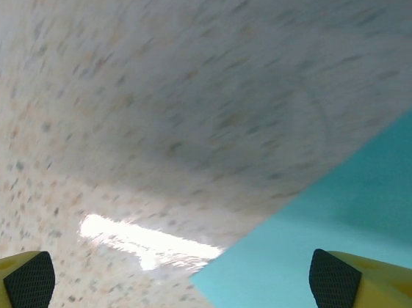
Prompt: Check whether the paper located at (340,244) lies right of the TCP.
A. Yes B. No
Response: A. Yes

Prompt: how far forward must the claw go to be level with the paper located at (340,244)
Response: 1.9 centimeters

